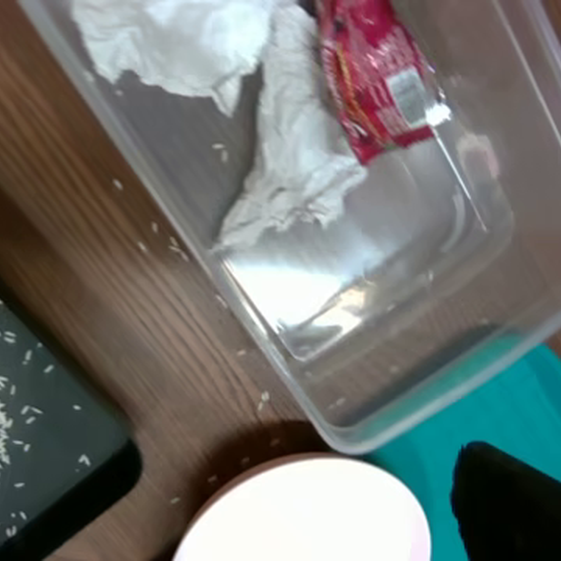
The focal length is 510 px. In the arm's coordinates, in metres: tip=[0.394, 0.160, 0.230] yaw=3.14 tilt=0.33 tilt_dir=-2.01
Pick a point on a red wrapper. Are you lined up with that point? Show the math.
Red wrapper: at (376, 67)
Where the gripper would land: (160, 276)
Gap right in the image ~ 0.119 m
Gap up in the image ~ 0.122 m
Image right, in the arm's axes = (cos(yaw), sin(yaw)) = (cos(3.14), sin(3.14)) = (-1.000, 0.002)
Image up, in the arm's axes = (-sin(yaw), cos(yaw)) = (-0.002, -1.000)
Move = gap right * image right + gap up * image up = 0.119 * (-1.000, 0.002) + 0.122 * (-0.002, -1.000) = (-0.119, -0.122) m
New position = tip + move = (0.394, 0.160) + (-0.119, -0.122) = (0.275, 0.038) m
Length of the move = sqrt((-0.119)**2 + (-0.122)**2) = 0.170 m
Lined up (within 0.02 m)? 0.170 >= 0.02, so no
